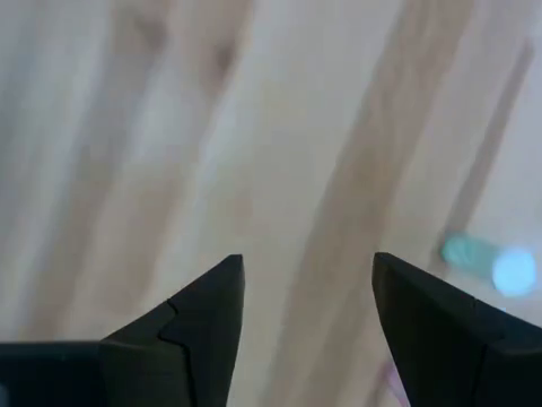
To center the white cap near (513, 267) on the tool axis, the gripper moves 12.3 cm to the right and 4.5 cm down.
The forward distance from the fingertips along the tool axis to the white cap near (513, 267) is 8.3 cm.
